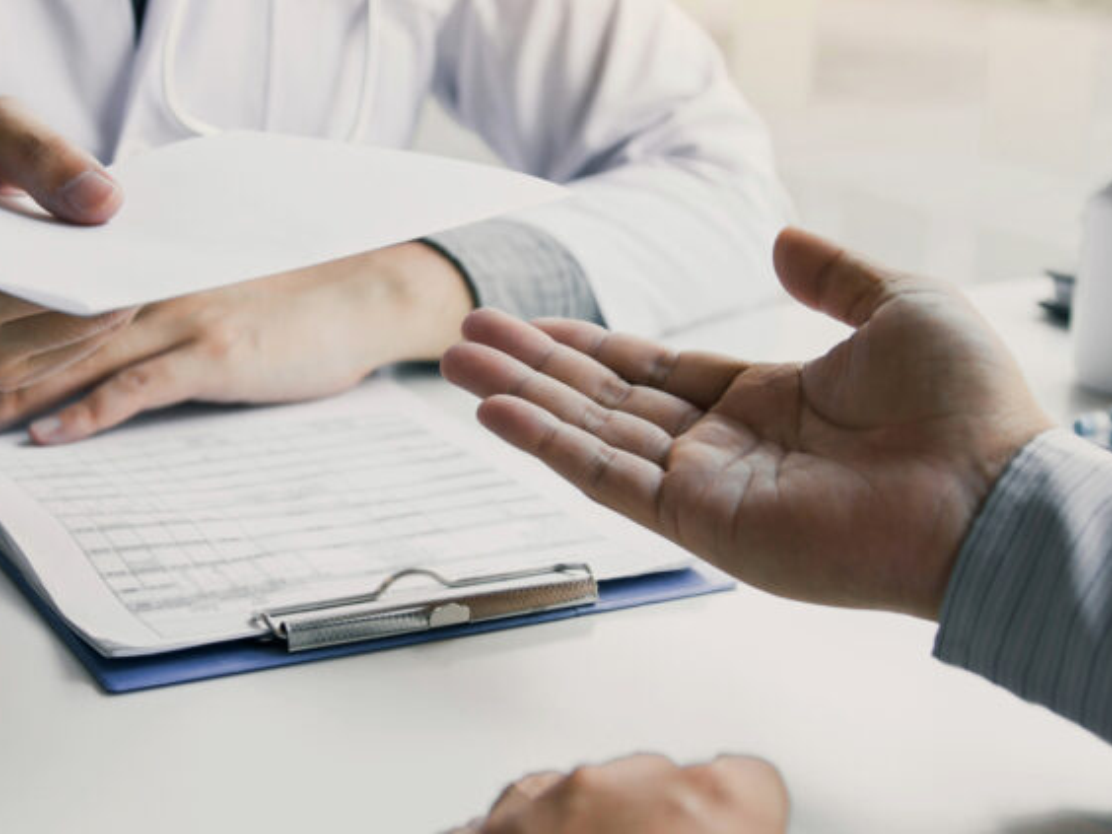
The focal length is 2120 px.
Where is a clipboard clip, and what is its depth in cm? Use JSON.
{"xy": [428, 606], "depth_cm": 67.2}
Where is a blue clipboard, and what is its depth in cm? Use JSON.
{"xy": [277, 653], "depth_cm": 65.8}
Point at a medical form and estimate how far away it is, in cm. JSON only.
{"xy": [267, 515], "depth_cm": 75.4}
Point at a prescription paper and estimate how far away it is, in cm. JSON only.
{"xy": [182, 217], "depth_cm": 70.8}
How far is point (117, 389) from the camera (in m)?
0.849
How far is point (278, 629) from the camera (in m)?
0.657
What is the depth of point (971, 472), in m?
0.627
